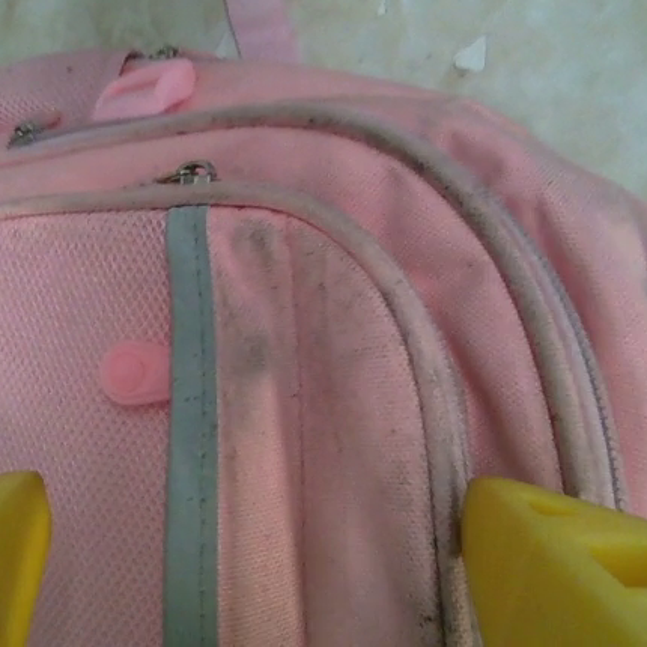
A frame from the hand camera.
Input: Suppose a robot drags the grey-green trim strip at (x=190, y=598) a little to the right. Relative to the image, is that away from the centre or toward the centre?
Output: toward the centre
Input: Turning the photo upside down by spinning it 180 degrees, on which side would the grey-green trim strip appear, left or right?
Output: right
